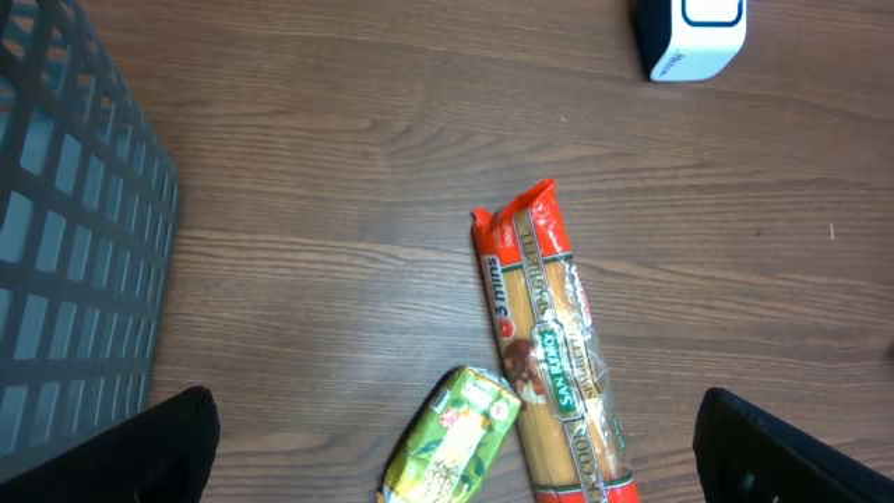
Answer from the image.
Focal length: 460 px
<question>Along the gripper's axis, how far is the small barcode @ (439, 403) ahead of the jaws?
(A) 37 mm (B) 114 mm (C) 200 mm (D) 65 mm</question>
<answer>(C) 200 mm</answer>
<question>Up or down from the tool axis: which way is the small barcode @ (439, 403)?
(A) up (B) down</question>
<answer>(B) down</answer>
